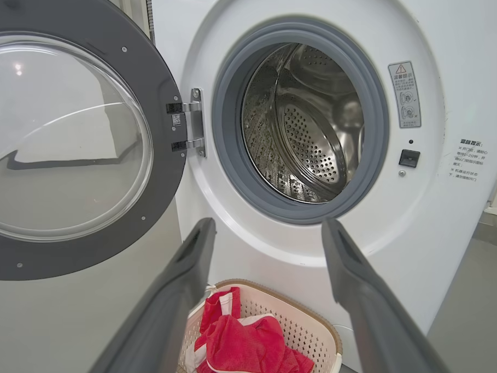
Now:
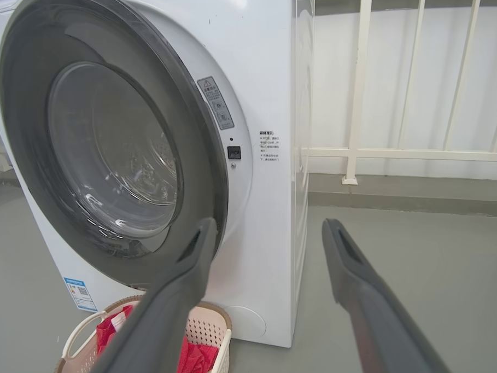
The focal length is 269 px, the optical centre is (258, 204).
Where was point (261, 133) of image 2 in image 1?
[463, 142]
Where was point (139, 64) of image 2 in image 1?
[342, 38]
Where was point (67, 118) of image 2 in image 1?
[226, 93]
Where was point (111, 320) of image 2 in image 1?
[220, 297]
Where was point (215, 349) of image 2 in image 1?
[311, 362]
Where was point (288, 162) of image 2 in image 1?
[489, 186]
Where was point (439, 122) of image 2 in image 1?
out of view
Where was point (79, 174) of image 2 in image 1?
[222, 150]
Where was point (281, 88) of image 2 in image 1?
out of view
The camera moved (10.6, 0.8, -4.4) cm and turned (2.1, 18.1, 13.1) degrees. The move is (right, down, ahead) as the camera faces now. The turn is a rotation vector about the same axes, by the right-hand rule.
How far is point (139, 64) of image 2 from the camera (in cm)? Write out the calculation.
Match in image 1: (342, 38)
Lens distortion: small
Corrected for the turn = (342, 38) rotated by (-2.1, -18.1, -13.1) degrees = (218, 51)
Disparity in x = 218 - 139 = 79 px
Pixels from centre = 218 - 258 = -40 px
Depth = (focal length * move right - pixels from centre * move ahead) / disparity = (269 * 10.6 - (-40) * (-4.4)) / 79 = (2851.4 - 176) / 79 = 2675.4 / 79 = 33.9 cm
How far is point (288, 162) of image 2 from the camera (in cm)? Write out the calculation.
Match in image 1: (489, 186)
Lens distortion: too large to triangulate
Estimated depth ≈ 42.1 cm
